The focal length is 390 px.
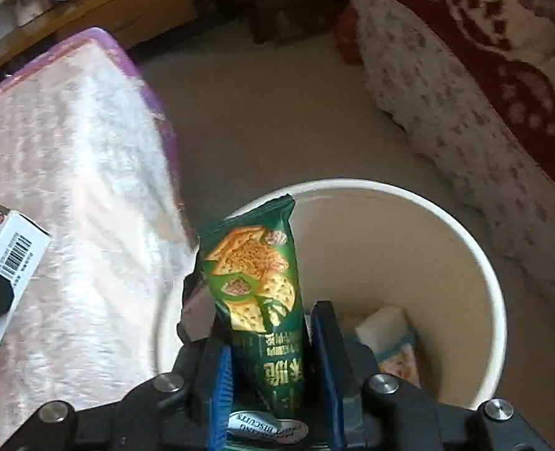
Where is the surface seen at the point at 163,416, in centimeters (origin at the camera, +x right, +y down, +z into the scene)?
(-2.3, 4.0, 7.1)

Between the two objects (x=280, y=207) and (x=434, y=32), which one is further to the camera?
(x=434, y=32)

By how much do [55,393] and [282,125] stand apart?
0.923 meters

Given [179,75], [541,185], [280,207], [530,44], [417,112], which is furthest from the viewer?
[179,75]

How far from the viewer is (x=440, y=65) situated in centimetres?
53.4

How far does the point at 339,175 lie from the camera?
0.858 metres

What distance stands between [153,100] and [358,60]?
2.167 ft

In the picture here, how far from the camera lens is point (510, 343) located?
532 millimetres

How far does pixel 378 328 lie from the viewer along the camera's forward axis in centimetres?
44.4

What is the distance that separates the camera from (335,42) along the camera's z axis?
114.2cm

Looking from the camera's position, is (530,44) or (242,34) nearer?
(530,44)

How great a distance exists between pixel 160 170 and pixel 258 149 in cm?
39.6

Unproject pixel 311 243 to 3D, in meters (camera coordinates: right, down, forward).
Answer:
(0.035, 0.019, 0.394)

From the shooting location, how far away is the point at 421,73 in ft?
2.014

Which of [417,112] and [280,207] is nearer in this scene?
[280,207]

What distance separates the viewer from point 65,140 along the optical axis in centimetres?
35.8

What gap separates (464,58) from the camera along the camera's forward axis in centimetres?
44.7

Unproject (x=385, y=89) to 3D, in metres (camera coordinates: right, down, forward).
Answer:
(0.250, -0.311, 0.818)

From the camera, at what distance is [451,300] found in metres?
0.326

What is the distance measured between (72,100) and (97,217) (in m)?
0.224

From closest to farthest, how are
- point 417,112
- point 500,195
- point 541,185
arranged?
point 541,185 → point 500,195 → point 417,112

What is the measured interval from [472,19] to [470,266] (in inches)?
13.62

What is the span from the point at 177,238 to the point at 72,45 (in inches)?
17.15
